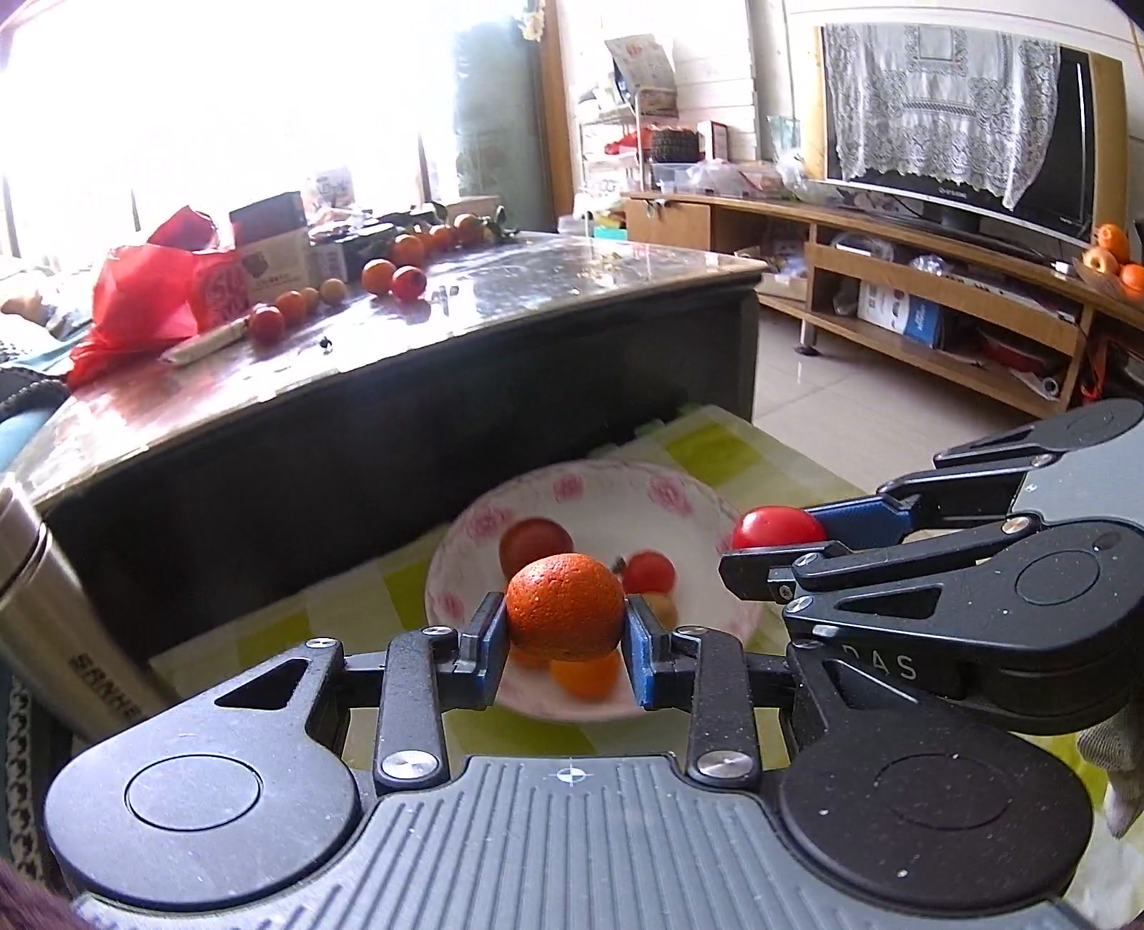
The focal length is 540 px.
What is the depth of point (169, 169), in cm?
162.4
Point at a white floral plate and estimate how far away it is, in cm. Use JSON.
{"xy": [617, 508], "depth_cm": 34.2}
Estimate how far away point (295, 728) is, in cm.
6.5
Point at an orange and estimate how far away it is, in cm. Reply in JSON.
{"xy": [562, 601], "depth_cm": 13.4}
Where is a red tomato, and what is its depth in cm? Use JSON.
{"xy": [760, 528], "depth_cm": 17.5}
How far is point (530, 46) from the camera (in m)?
2.151
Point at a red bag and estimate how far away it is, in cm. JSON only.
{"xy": [156, 295], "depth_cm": 39.7}
